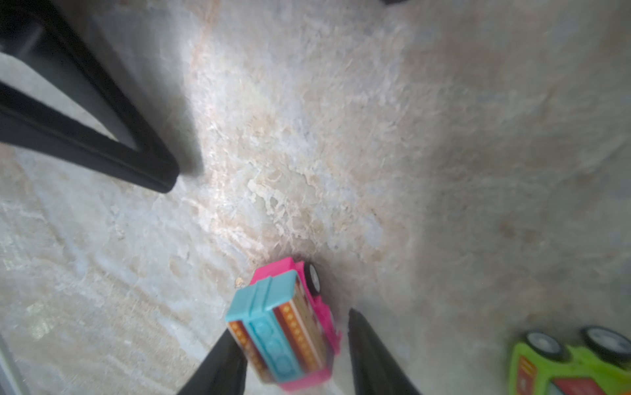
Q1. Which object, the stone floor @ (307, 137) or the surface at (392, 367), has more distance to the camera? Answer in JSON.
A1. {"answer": "stone floor @ (307, 137)"}

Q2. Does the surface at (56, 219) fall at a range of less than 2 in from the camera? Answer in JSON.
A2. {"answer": false}

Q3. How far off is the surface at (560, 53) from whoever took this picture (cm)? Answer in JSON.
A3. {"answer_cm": 7.0}

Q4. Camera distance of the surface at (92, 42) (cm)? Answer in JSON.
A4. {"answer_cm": 8.3}

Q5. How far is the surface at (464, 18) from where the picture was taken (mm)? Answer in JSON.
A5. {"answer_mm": 70}

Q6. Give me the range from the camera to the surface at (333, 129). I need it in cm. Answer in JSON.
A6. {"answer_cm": 8.3}

